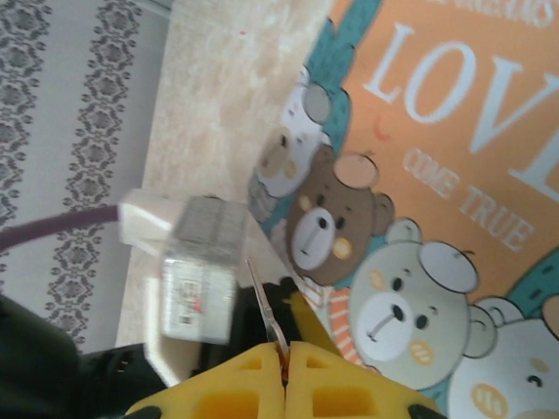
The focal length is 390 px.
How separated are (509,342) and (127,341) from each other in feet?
1.93

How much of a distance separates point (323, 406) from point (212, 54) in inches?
18.53

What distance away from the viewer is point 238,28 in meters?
0.42

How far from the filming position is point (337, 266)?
142 millimetres

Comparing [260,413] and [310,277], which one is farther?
[310,277]

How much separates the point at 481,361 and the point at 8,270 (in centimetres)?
70.4

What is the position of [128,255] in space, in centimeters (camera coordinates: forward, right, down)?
(70.0, -27.7, 8.4)

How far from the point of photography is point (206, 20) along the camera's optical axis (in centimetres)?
51.1

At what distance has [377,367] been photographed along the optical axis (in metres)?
0.12

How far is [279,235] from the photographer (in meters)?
0.18

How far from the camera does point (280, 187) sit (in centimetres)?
18.3

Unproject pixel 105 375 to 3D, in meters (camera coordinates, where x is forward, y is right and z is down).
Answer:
(0.178, -0.082, 0.078)

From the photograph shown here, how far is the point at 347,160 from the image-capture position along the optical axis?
14.6 cm

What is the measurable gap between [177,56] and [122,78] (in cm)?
15.3

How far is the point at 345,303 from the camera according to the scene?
13.6 centimetres

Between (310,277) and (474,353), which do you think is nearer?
(474,353)

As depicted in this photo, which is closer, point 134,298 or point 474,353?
point 474,353
